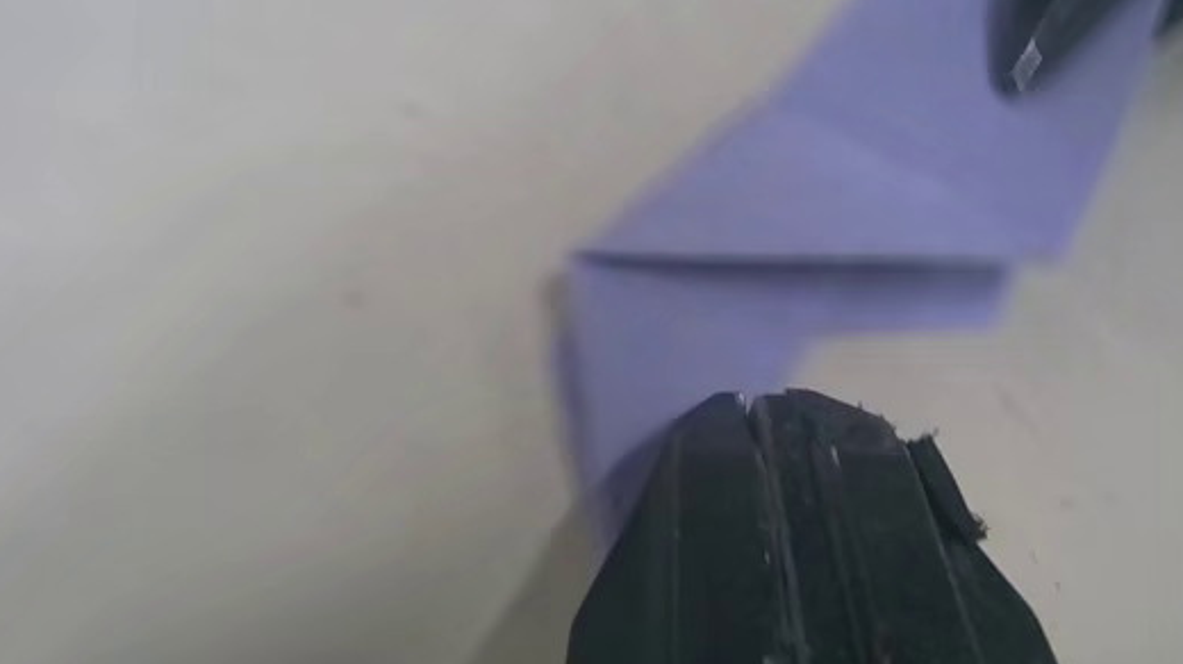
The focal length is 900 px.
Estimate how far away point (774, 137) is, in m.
0.13
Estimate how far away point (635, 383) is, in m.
0.10
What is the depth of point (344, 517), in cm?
9.6
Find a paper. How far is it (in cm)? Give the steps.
Location: (874, 198)
Edges: (765, 100), (979, 324)
Size in pixels = sqrt((979 - 765)**2 + (324 - 100)**2) = 310 px
True size ~ 4.6 cm
Depth = focal length * true size / size in pixels = 900 * 4.6 / 310 = 13.4 cm
